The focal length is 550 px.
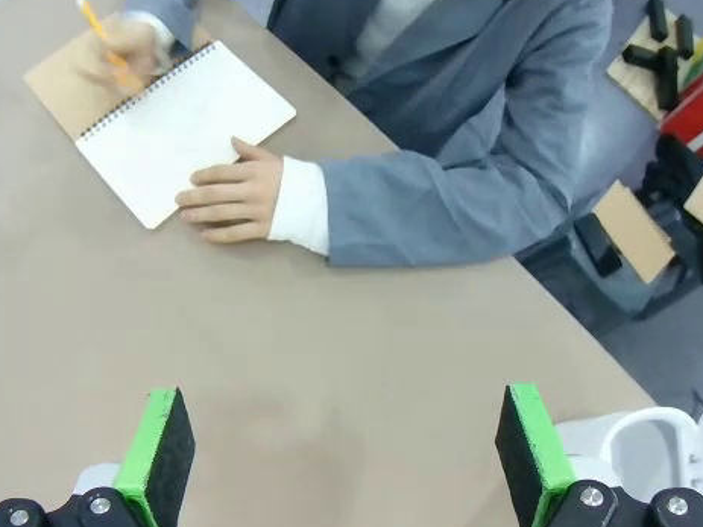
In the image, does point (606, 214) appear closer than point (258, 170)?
No

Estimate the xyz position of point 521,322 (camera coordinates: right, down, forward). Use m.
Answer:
(0.182, 0.064, 0.572)

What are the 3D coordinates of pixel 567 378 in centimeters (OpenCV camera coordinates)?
(23.3, 12.6, 56.0)

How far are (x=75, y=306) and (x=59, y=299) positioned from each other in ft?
0.060

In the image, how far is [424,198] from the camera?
1.743 feet

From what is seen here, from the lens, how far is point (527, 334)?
568 millimetres

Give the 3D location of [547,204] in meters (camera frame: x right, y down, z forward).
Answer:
(0.209, -0.064, 0.564)

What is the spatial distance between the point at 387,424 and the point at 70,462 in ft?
1.010

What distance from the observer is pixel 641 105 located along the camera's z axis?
195.7 cm

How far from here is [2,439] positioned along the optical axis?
44.0cm

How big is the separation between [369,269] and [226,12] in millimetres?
376

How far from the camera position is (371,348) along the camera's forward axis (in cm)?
53.5

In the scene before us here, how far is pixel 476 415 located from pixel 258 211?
29.3 cm

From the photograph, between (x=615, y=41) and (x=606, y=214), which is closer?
(x=606, y=214)

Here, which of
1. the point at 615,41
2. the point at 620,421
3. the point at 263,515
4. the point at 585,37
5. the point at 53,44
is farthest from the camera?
the point at 615,41

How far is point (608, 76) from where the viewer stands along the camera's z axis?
197.5 centimetres

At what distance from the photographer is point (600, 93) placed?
6.344 ft

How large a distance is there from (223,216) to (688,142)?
1908mm

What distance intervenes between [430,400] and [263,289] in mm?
196

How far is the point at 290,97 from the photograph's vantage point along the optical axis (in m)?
0.612

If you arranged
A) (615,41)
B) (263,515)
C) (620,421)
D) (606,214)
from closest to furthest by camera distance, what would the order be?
(620,421) < (263,515) < (606,214) < (615,41)

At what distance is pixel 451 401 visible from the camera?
0.531m

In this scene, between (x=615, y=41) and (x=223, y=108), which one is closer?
(x=223, y=108)
